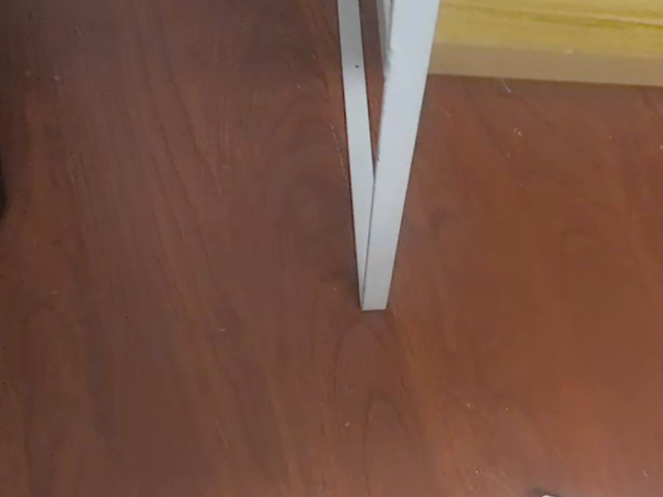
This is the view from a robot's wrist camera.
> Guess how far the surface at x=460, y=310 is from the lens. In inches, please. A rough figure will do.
About 13 in.
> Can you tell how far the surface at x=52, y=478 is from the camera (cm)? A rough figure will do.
About 30 cm.
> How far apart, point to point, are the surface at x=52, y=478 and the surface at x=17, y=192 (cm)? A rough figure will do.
About 13 cm.
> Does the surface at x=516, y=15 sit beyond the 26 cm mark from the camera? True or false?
False.
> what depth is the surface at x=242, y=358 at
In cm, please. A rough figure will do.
About 32 cm.
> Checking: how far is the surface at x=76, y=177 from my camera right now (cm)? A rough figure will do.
About 36 cm.
